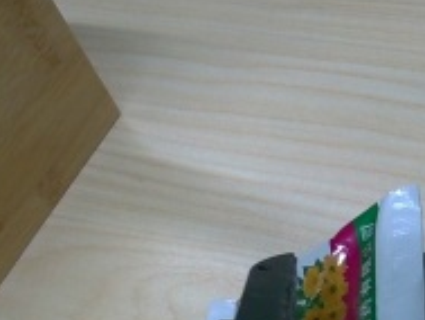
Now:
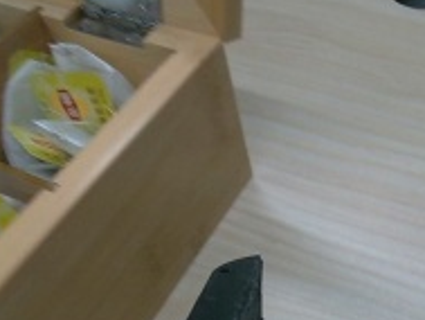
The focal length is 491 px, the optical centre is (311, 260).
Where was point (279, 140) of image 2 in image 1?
[152, 74]
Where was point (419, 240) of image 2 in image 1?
[304, 155]
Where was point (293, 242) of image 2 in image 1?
[162, 177]
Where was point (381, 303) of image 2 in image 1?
[258, 229]
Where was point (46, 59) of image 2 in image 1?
out of view
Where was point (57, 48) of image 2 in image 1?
out of view
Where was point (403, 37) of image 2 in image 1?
out of view
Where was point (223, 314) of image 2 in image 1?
on the gripper
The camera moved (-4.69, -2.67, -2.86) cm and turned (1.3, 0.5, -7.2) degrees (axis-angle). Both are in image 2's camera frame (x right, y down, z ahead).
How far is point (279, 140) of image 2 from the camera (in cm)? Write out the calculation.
In image 1: (152, 74)
Lens distortion: small
Corrected for the turn = (152, 74) rotated by (-1.3, -0.5, 7.2) degrees = (172, 68)
Disparity in x = 172 - 279 = -107 px
Pixels from centre = 172 - 311 = -139 px
Depth = (focal length · move right - pixels from centre · move ahead) / disparity = (491 · (-4.69) - (-139) · (-2.86)) / (-107) = (-2302.79 - 397.54) / (-107) = -2700.33 / (-107) = 25.2 cm
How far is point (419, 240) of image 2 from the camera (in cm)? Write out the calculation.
In image 1: (304, 155)
Lens distortion: small
Corrected for the turn = (304, 155) rotated by (-1.3, -0.5, 7.2) degrees = (312, 166)
Disparity in x = 312 - 419 = -107 px
Pixels from centre = 312 - 311 = 1 px
Depth = (focal length · move right - pixels from centre · move ahead) / disparity = (491 · (-4.69) - 1 · (-2.86)) / (-107) = (-2302.79 - (-2.86)) / (-107) = -2299.93 / (-107) = 21.5 cm
